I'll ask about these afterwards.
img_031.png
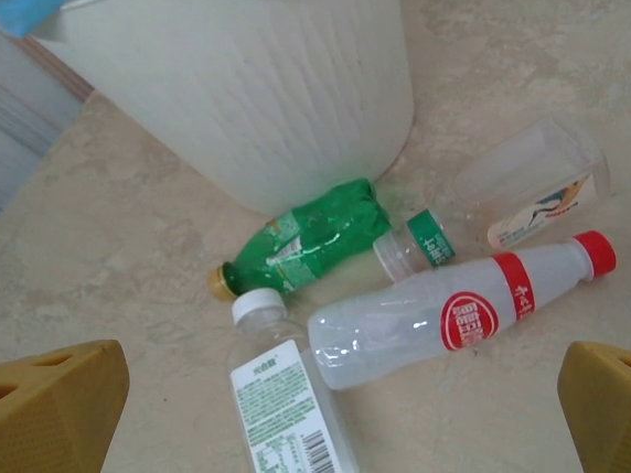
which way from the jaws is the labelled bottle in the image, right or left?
right

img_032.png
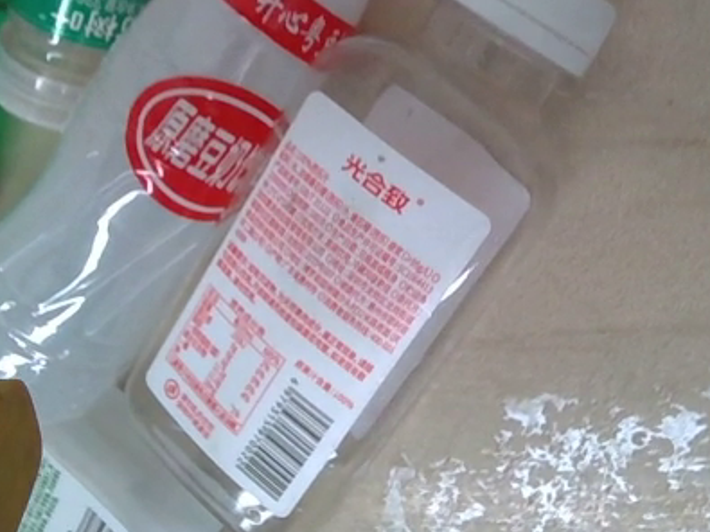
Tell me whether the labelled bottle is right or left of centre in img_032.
left

